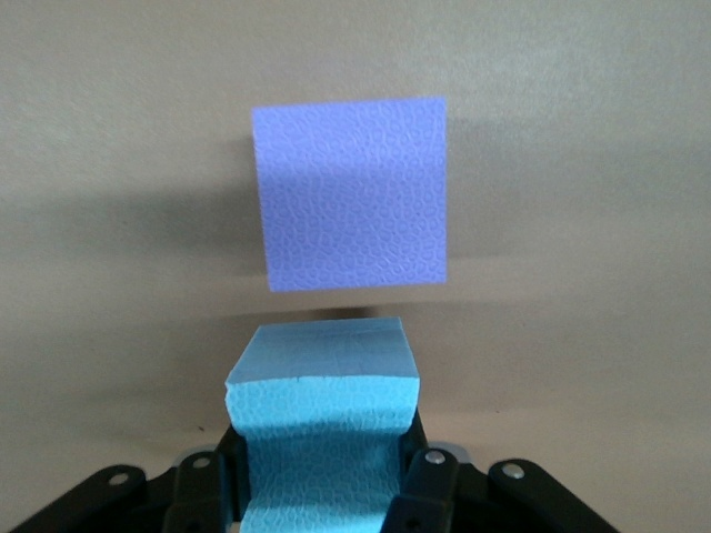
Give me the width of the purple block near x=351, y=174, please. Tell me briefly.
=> The real width of the purple block near x=351, y=174 is roughly 2.2 in.
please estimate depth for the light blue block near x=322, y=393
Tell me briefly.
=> The light blue block near x=322, y=393 lies at roughly 5.3 in from the camera.
